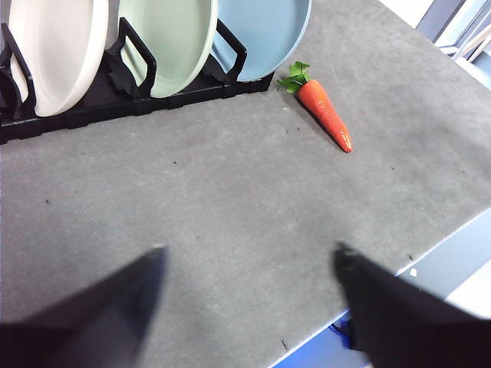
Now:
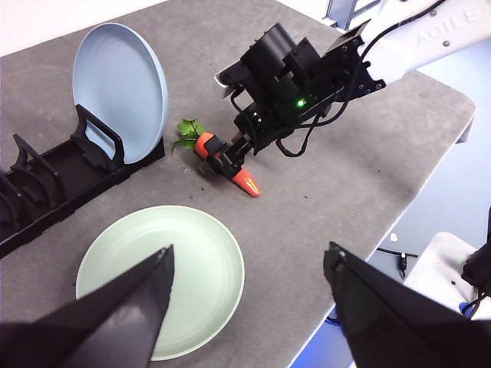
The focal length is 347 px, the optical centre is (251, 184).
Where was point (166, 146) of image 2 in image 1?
[272, 83]
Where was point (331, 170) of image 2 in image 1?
[419, 155]
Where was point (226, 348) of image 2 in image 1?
[305, 263]
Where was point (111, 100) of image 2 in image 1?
[241, 21]
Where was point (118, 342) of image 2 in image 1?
on the gripper
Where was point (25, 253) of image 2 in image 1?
[134, 122]
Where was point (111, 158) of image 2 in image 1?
[226, 71]
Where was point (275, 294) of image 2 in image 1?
[355, 236]
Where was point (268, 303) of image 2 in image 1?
[348, 242]
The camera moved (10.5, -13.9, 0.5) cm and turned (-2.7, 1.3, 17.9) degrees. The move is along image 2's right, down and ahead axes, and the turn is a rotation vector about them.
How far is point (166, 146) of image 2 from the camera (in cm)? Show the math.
Match in image 1: (272, 83)
Lens distortion: small
With the camera's turn undone = (272, 83) rotated by (2.7, -1.3, -17.9) degrees = (229, 65)
Disparity in y = 65 - 146 = -81 px
Pixels from centre = 65 - 184 = -119 px
Depth = (focal length × move down - pixels from centre × move ahead) / disparity = (347 × (-13.9) - (-119) × 0.5) / (-81) = (-4823.3 - (-59.5)) / (-81) = -4763.8 / (-81) = 58.8 cm
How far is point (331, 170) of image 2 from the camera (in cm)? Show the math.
Match in image 1: (419, 155)
Lens distortion: small
With the camera's turn undone = (419, 155) rotated by (2.7, -1.3, -17.9) degrees = (391, 90)
Disparity in y = 90 - 170 = -80 px
Pixels from centre = 90 - 184 = -94 px
Depth = (focal length × move down - pixels from centre × move ahead) / disparity = (347 × (-13.9) - (-94) × 0.5) / (-80) = (-4823.3 - (-47)) / (-80) = -4776.3 / (-80) = 59.7 cm
